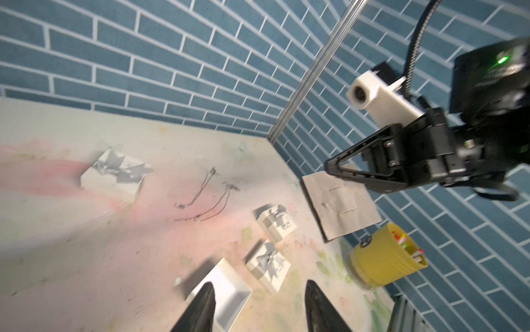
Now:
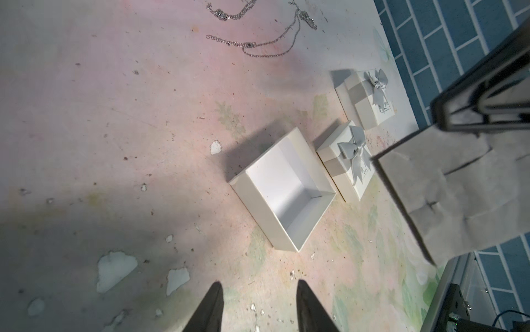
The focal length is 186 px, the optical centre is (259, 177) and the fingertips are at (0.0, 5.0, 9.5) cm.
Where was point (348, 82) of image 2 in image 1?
[261, 216]
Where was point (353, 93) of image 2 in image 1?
[265, 222]
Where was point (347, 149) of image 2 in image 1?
[262, 260]
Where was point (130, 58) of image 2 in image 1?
[134, 247]
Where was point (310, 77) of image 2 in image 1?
[238, 219]
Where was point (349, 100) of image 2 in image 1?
[265, 226]
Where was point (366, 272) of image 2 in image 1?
out of view
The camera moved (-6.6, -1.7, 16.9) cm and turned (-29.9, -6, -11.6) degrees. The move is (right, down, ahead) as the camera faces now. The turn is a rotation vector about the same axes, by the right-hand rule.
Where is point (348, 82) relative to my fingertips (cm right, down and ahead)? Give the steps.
Match in image 1: (261, 216)
Lens distortion: small
Corrected for the turn = (261, 216) rotated by (29.9, 6, 11.6) degrees = (283, 119)
Shift in x = 283 - 348 = -65 px
Pixels from centre = 283 - 259 = 24 px
Depth = (focal length * move right - pixels from centre * move ahead) / shift = (186 * (-6.6) - 24 * 16.9) / (-65) = (-1227.6 - 405.6) / (-65) = -1633.2 / (-65) = 25.1 cm
Right of the camera ≈ 12.2 cm
Down from the camera ≈ -12.2 cm
From the fingertips = (right, down, depth) - fingertips = (12.2, -12.2, 25.1) - (0.0, 5.0, 9.5) = (12.2, -17.2, 15.6) cm
Would the fingertips close on that exact spot? no
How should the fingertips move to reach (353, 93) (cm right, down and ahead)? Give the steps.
Match in image 1: (265, 222)
Lens distortion: small
Corrected for the turn = (265, 222) rotated by (29.9, 6, 11.6) degrees = (286, 126)
Shift in x = 286 - 353 = -67 px
Pixels from centre = 286 - 259 = 27 px
Depth = (focal length * move right - pixels from centre * move ahead) / shift = (186 * (-6.6) - 27 * 16.9) / (-67) = (-1227.6 - 456.3) / (-67) = -1683.9 / (-67) = 25.1 cm
Right of the camera ≈ 12.7 cm
Down from the camera ≈ -10.7 cm
From the fingertips = (right, down, depth) - fingertips = (12.7, -10.7, 25.1) - (0.0, 5.0, 9.5) = (12.7, -15.7, 15.6) cm
Would the fingertips close on that exact spot? no
